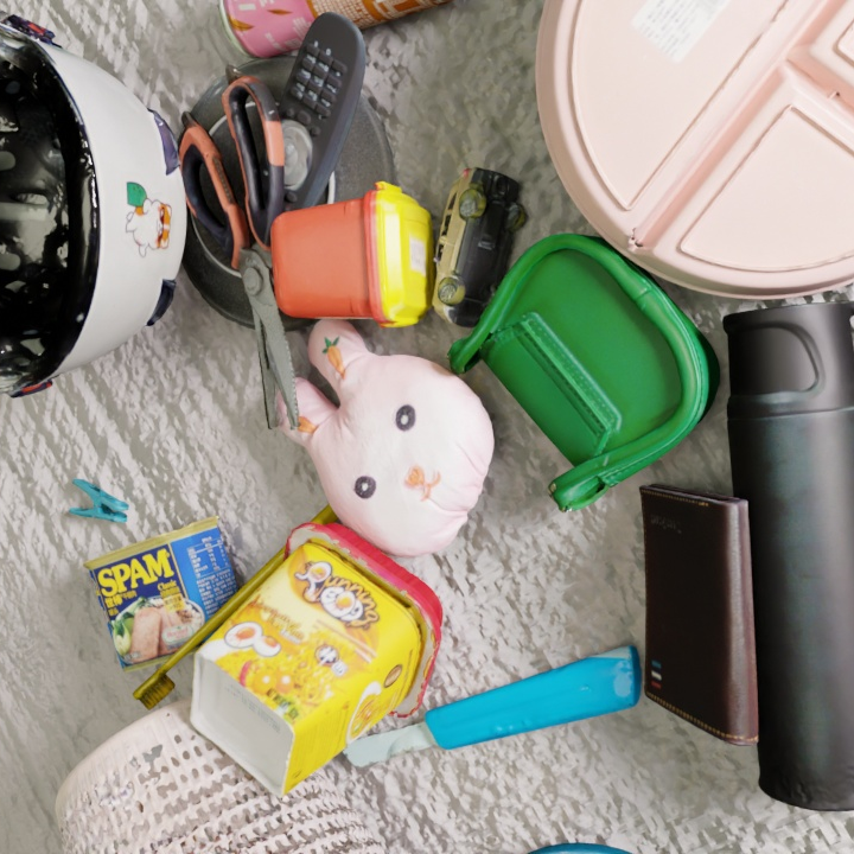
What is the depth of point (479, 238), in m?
0.615
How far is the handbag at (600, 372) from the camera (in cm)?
59.1
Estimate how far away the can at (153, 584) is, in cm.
75.6
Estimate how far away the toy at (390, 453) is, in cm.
67.0
